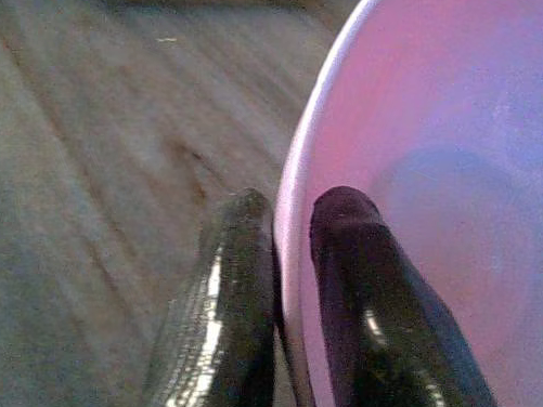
Looking at this photo, is the spot at (488, 296) or the spot at (353, 304) farther from where the picture was taken? Answer in JSON. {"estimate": "spot at (488, 296)"}
Tell me the distance from the viewpoint to the spot at (361, 296). I need it in mm. Answer in JSON. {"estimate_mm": 63}
I want to know how far the spot at (400, 293) is from the camera. I need it in mm. Answer in JSON. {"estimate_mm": 64}
Say the depth of the spot at (488, 174). I need it in mm. Answer in JSON. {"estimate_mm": 139}
How far into the scene is the spot at (422, 207), counting from the camera (mm)? Answer in JSON. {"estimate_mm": 131}
I want to know how far the spot at (472, 285) is from the camera. I need it in mm. Answer in JSON. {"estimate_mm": 134}
